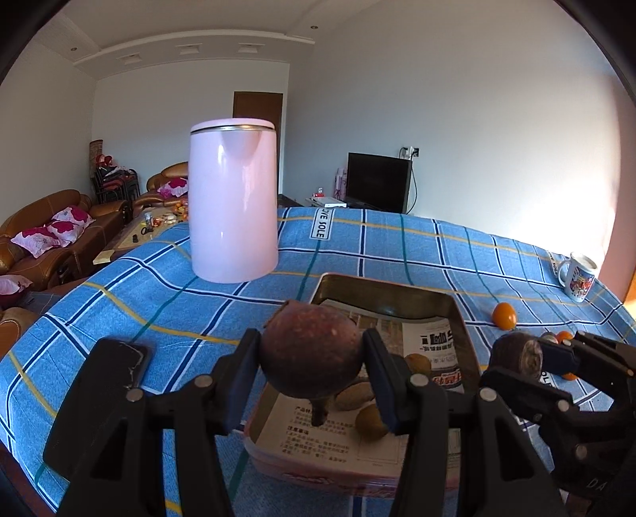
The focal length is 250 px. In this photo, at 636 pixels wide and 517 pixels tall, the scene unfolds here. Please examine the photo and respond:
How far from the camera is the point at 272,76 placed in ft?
10.725

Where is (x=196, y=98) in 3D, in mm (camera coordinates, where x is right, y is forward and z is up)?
(-1893, 2924, 2862)

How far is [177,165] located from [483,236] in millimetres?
3877

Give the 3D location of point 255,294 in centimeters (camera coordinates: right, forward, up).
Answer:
(-7.0, 29.7, -2.8)

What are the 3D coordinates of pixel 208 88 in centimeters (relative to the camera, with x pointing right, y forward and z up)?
(-171.3, 292.2, 306.2)

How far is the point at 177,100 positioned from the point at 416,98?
11.869 feet

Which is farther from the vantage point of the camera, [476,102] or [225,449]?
[476,102]

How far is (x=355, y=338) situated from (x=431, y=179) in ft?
5.771

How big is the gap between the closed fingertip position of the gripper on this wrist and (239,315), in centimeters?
14.7

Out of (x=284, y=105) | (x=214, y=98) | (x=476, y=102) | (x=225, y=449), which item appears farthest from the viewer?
(x=284, y=105)

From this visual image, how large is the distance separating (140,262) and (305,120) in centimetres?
361.1

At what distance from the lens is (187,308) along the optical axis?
260 millimetres

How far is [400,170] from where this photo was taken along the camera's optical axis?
1533mm

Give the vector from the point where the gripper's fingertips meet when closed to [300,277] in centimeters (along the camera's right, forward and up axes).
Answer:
(-1.5, 21.2, 2.7)

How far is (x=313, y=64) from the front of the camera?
8.352 ft

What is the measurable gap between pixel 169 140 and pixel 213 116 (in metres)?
0.838

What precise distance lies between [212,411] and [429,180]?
1.836 meters

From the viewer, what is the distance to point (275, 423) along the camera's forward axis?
0.147 meters

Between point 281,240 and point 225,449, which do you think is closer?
point 225,449

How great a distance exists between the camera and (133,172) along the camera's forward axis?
2.887m

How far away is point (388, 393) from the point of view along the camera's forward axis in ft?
0.237

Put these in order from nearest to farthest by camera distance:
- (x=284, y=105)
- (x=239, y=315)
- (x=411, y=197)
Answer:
(x=239, y=315)
(x=411, y=197)
(x=284, y=105)

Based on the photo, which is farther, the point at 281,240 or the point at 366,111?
the point at 366,111

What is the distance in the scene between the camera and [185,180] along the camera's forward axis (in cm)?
291.6

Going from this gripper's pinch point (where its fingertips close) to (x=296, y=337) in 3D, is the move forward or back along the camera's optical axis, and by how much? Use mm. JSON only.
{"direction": "back", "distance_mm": 34}

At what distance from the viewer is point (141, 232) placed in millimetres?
1389

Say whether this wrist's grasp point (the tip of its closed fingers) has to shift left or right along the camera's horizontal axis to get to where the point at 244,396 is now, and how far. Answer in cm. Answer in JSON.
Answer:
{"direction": "left", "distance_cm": 2.5}
